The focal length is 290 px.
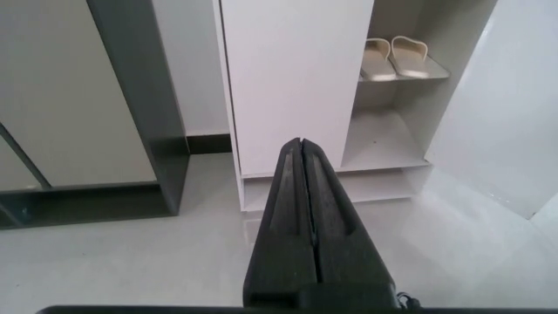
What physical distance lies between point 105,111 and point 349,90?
43.1 cm

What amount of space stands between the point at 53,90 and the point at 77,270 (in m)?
0.38

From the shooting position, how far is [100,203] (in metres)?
0.67

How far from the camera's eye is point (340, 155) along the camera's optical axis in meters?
0.62

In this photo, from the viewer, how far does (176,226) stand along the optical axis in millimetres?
679

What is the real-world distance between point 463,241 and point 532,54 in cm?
42.7

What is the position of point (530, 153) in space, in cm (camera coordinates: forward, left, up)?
(50.1, -44.8, 1.3)

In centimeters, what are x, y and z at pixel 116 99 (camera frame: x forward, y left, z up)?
(47.9, 27.4, 10.4)

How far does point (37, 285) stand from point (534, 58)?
99.3cm

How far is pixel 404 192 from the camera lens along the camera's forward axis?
0.73 meters

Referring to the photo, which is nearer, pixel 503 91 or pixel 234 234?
pixel 503 91

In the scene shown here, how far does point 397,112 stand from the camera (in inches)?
31.62

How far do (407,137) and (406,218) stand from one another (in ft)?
0.68

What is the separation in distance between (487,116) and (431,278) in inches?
13.86

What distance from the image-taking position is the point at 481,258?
25.36 inches

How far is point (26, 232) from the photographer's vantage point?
65.9cm

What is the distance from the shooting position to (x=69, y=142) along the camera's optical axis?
0.52 m

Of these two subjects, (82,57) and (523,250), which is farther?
(523,250)

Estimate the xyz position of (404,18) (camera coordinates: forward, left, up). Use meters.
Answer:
(0.687, -0.308, 0.346)

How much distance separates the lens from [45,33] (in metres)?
0.40

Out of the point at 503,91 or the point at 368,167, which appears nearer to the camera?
the point at 503,91
